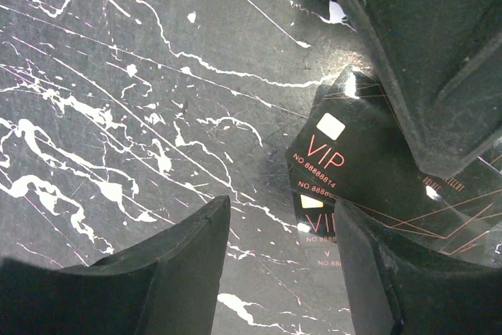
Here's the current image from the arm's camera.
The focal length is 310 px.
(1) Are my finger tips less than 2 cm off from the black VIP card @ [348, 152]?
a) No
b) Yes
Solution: a
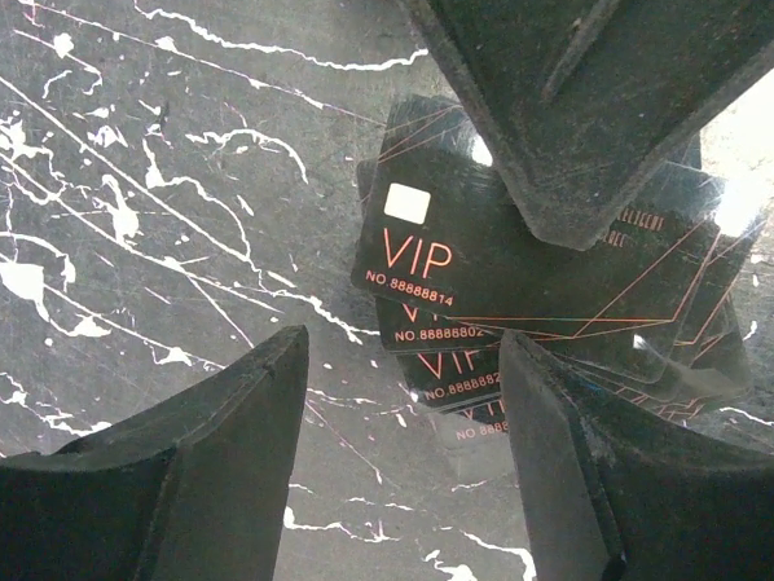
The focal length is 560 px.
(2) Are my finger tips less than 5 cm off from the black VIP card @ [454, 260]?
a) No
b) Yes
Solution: b
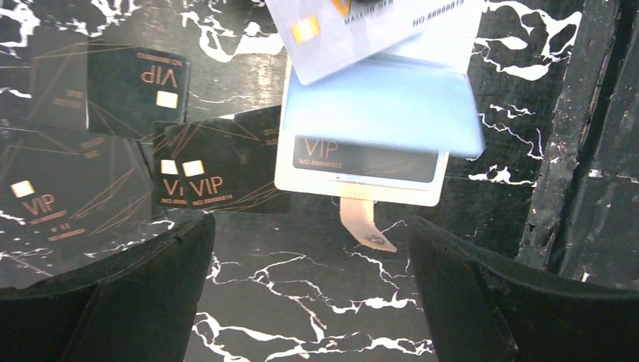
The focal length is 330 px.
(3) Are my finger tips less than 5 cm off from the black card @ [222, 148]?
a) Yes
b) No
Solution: b
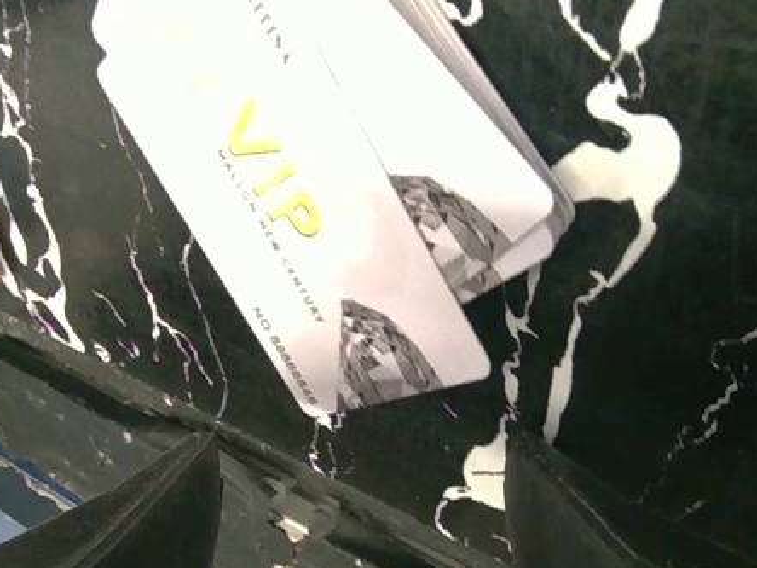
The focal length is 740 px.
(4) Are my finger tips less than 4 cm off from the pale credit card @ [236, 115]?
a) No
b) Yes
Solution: a
